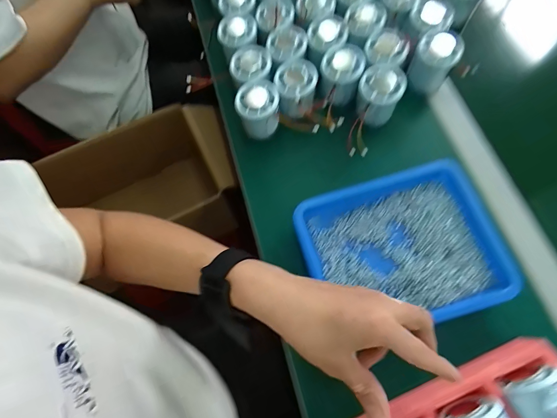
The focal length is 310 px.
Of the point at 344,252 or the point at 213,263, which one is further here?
the point at 344,252

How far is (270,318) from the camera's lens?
9.91 inches

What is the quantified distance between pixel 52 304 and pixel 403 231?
0.361 metres

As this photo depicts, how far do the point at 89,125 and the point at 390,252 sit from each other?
64.3cm

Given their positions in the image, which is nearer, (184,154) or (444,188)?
(444,188)

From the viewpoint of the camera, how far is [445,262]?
14.58 inches

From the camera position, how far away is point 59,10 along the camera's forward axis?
0.480 meters

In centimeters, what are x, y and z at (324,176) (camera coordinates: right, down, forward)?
(6.9, -5.0, 47.4)

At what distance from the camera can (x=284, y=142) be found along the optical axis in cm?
45.2

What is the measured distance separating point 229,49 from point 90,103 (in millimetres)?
357

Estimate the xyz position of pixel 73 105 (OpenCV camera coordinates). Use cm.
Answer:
(-40.2, -20.3, 61.5)

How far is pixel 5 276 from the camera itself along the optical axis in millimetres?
196

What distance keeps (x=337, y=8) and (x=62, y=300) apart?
0.496 meters

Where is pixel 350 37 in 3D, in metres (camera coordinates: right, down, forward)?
(0.102, -0.241, 0.442)

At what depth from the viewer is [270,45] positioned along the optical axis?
0.446 m

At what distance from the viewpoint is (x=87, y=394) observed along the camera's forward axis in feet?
0.673

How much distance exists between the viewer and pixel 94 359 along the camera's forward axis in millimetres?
227

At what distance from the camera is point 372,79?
0.413 m

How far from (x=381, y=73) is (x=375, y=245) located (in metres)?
0.225

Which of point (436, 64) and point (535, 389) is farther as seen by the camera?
point (436, 64)

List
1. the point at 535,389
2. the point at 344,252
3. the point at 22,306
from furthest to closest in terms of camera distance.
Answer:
the point at 344,252 > the point at 535,389 > the point at 22,306

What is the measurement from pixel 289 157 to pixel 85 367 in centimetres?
34.2

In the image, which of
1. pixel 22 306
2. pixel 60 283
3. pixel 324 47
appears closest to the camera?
pixel 22 306
